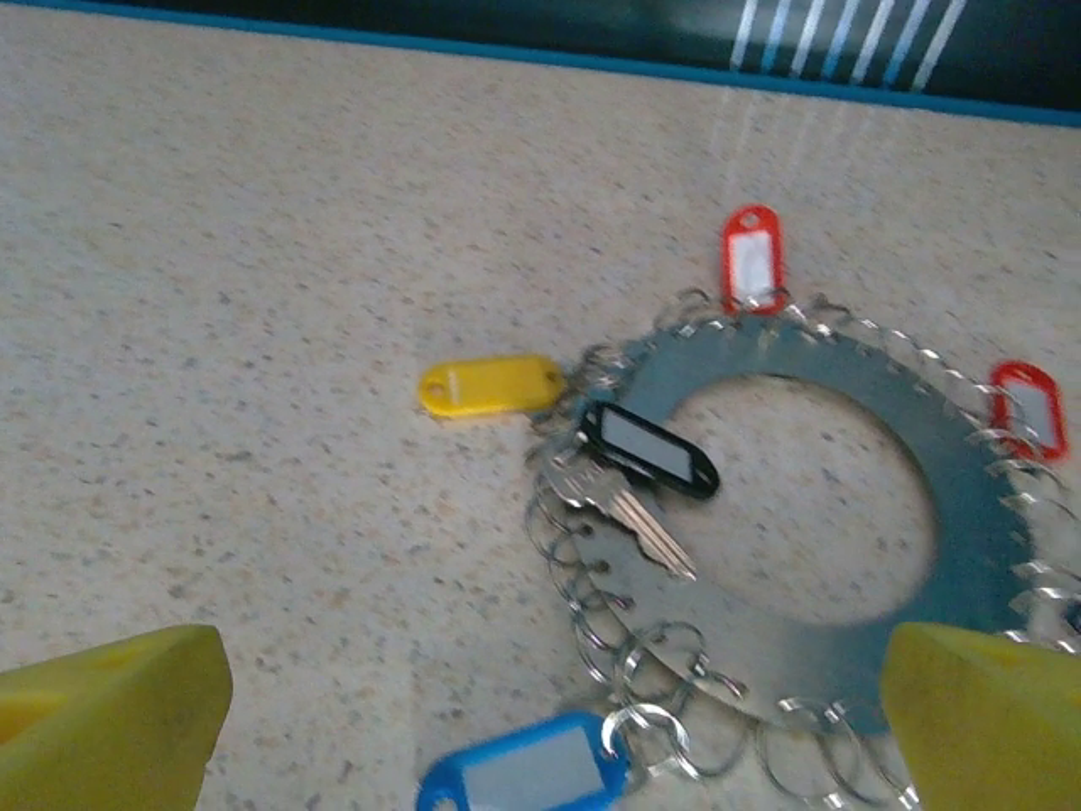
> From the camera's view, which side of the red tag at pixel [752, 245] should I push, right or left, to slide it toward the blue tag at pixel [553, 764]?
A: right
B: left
A: right
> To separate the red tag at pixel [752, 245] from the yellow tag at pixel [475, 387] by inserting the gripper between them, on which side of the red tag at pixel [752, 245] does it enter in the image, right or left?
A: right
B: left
B: left
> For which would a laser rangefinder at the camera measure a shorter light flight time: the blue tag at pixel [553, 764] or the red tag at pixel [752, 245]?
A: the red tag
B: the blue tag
B: the blue tag
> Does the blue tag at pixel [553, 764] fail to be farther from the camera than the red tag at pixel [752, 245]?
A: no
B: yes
B: yes
